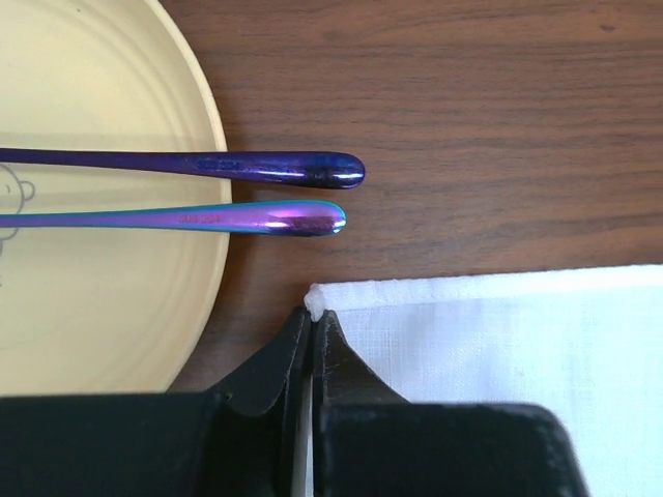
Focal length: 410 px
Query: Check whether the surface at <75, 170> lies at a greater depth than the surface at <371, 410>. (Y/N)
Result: Y
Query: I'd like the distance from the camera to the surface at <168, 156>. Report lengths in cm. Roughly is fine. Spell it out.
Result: thirteen centimetres
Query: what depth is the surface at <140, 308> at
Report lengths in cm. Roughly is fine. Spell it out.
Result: fifteen centimetres
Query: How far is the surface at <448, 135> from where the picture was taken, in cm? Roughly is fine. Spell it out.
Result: sixteen centimetres
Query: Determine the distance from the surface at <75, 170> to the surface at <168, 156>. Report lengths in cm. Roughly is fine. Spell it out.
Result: four centimetres
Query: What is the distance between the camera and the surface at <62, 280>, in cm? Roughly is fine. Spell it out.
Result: fifteen centimetres
